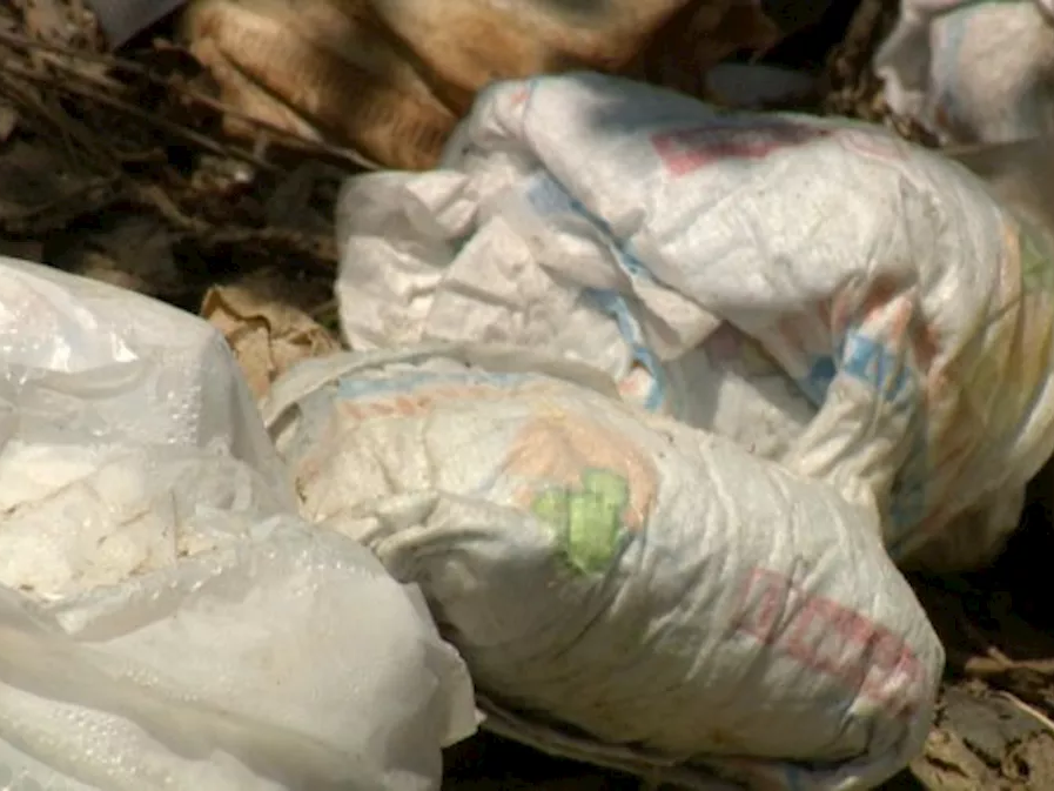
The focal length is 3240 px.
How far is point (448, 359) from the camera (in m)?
0.724
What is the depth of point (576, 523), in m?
0.658
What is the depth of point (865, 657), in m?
0.694
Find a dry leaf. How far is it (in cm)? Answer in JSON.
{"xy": [264, 332], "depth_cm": 78.5}
